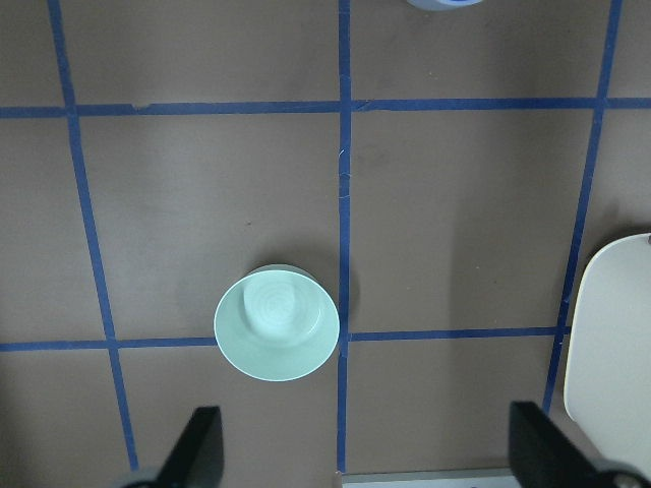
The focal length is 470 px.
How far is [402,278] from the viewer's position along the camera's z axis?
488 mm

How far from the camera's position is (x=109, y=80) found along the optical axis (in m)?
0.42

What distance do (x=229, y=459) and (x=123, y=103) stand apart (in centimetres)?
40.8

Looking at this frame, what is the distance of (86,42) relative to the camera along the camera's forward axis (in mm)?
405

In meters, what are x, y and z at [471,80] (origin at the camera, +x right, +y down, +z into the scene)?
(0.131, -0.149, 0.427)

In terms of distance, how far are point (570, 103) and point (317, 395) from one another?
39.4 centimetres

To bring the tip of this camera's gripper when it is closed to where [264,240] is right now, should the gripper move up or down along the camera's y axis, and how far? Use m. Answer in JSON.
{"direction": "up", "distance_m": 0.063}

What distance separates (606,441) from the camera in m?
0.47

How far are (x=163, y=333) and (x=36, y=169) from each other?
20.1cm

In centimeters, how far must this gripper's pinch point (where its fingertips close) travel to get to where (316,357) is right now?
31.8

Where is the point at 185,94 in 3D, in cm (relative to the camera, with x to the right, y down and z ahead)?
(-12.6, -13.5, 42.2)

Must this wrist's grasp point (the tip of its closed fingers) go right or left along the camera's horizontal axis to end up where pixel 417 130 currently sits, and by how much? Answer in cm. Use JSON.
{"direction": "right", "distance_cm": 7.2}

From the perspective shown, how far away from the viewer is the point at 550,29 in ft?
1.36

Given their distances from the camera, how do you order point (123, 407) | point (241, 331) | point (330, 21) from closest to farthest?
point (330, 21), point (241, 331), point (123, 407)

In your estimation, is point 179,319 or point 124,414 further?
point 124,414

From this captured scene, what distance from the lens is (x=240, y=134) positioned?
0.43 metres

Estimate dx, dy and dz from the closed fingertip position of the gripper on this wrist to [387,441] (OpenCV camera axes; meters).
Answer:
(0.059, 0.175, 0.397)

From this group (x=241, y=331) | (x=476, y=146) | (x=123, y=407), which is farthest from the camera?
(x=123, y=407)

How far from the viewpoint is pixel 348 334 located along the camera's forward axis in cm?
50.8

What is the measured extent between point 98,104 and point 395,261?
1.035 ft

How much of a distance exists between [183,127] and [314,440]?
377mm

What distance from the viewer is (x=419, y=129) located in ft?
1.44

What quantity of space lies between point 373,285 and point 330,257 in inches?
2.17

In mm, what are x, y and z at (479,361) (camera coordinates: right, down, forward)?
(170, 129, 525)

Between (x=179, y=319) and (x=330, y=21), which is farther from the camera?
(x=179, y=319)

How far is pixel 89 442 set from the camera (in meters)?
0.54

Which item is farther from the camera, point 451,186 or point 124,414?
point 124,414
